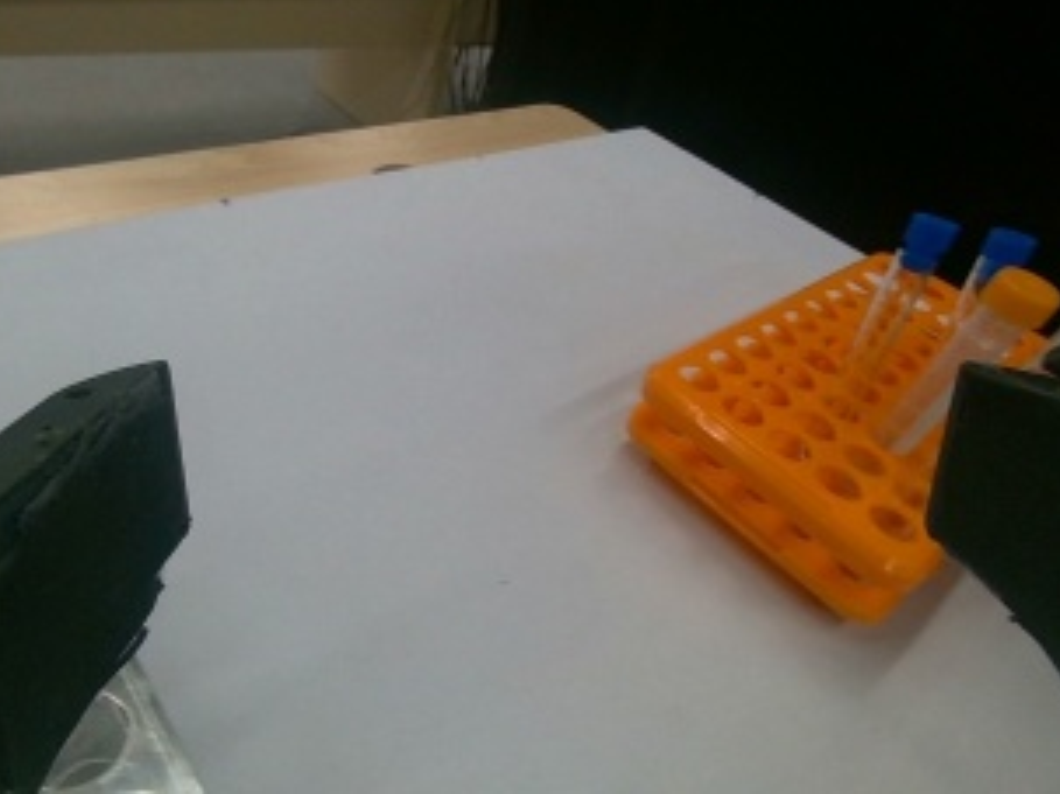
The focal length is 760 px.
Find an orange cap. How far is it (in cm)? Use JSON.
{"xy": [1023, 299], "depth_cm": 25.1}
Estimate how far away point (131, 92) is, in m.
2.094
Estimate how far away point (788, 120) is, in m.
1.216
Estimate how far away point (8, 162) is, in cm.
170.0
